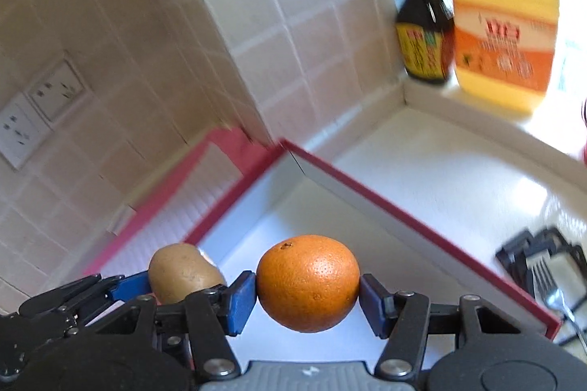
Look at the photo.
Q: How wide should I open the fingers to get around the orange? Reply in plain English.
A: Maybe 4.6cm.
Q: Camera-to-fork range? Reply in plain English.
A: It's about 22.6cm away.
